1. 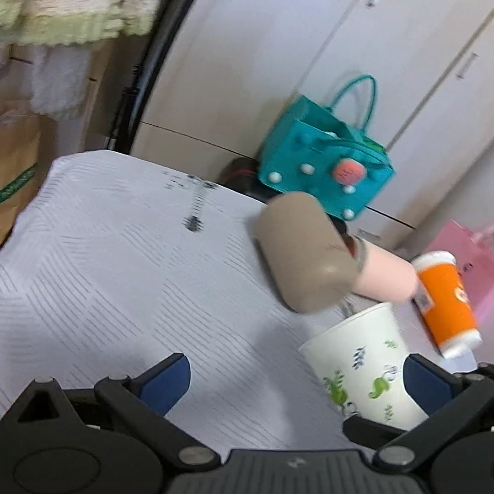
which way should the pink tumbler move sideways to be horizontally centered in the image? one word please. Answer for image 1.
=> left
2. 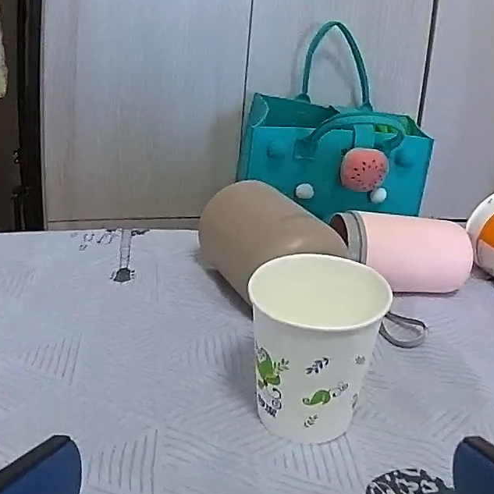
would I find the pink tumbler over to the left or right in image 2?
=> right
